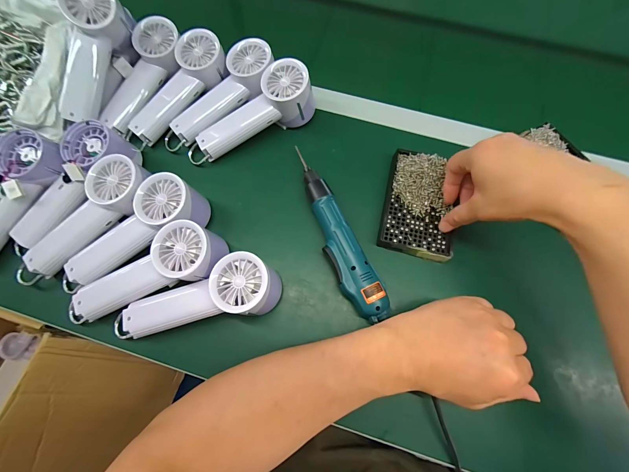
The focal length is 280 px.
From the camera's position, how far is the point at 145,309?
1.026 feet

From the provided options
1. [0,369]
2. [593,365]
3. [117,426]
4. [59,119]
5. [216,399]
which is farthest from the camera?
[0,369]

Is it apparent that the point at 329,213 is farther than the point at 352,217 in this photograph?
No

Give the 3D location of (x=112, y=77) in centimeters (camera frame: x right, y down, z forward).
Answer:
(-28.6, -22.5, 40.1)

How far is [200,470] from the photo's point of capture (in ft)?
0.78

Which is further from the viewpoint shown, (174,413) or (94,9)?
(94,9)

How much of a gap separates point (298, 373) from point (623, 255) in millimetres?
272

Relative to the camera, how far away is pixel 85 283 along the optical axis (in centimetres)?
32.9

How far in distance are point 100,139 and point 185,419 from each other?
1.108 ft

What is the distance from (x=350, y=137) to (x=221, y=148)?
0.18 m

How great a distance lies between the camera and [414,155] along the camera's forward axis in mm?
382

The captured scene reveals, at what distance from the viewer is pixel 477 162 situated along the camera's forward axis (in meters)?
0.27

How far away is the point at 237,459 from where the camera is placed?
24.6 centimetres

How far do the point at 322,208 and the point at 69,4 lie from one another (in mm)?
389

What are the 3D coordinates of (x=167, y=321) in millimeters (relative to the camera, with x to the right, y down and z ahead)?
(-160, 93, 308)

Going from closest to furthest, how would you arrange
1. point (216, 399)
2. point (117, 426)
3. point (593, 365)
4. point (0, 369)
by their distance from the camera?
point (216, 399)
point (593, 365)
point (117, 426)
point (0, 369)

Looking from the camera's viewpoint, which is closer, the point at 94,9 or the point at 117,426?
the point at 94,9

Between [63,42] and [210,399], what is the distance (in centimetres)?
48.8

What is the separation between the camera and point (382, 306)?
31.6cm

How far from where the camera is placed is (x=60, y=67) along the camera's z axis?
37.3cm

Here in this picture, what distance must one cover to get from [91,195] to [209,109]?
0.19 metres

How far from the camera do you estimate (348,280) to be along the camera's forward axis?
0.32 metres

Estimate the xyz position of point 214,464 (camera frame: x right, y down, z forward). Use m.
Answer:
(-0.085, 0.194, 0.240)
